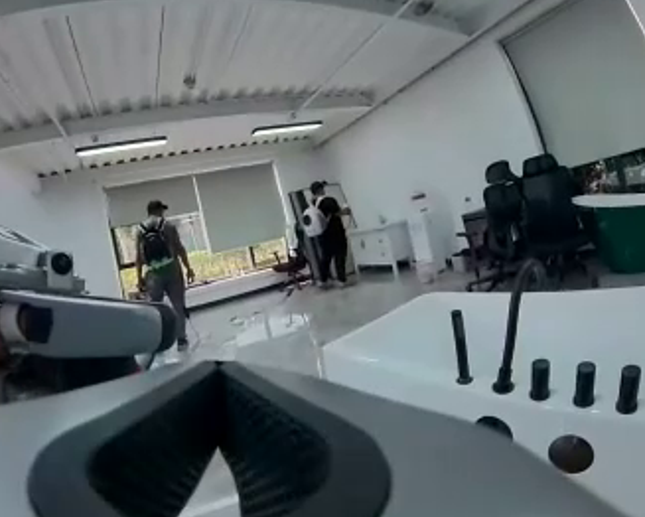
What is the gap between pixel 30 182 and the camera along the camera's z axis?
9.673 feet

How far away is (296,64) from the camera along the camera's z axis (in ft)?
9.56

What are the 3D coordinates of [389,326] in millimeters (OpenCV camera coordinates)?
(305, 304, 1394)

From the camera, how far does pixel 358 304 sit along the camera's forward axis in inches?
145.17

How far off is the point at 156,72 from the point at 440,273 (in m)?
4.14

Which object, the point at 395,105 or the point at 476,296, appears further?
the point at 395,105

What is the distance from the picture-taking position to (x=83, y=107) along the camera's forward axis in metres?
2.12

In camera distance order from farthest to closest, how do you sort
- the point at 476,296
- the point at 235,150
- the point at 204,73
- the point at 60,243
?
the point at 235,150 → the point at 60,243 → the point at 204,73 → the point at 476,296

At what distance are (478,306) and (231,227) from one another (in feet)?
13.55

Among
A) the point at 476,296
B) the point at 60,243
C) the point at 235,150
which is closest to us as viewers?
the point at 476,296

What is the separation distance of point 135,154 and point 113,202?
0.86 meters

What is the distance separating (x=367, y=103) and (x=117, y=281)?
4.88 meters

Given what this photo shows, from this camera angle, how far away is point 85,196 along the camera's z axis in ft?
11.79

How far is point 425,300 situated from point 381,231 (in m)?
3.33

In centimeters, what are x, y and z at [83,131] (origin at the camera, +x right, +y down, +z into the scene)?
(-254.1, -137.6, 233.6)

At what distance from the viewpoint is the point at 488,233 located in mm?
2691

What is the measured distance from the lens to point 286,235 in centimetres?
525.0

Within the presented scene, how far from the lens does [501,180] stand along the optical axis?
251.2 cm

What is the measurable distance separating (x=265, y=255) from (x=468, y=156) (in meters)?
3.41

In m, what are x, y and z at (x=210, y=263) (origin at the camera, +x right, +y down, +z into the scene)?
(-1.821, 0.112, 4.666)

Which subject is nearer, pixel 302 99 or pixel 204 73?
pixel 204 73

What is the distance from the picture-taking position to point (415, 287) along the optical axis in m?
3.88

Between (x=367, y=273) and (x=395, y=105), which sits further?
(x=367, y=273)
